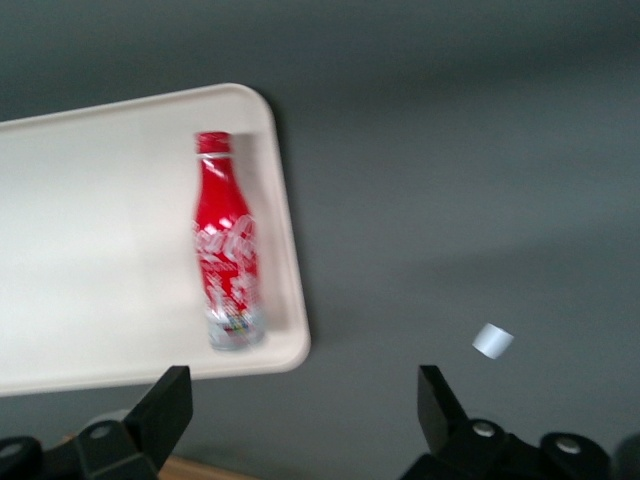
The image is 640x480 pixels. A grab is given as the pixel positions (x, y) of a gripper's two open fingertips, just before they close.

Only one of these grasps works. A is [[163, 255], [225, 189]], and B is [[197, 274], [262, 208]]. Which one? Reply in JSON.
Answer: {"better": "B", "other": "finger_hits_object"}

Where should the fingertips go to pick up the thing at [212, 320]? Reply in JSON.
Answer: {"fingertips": [[192, 244], [269, 238]]}

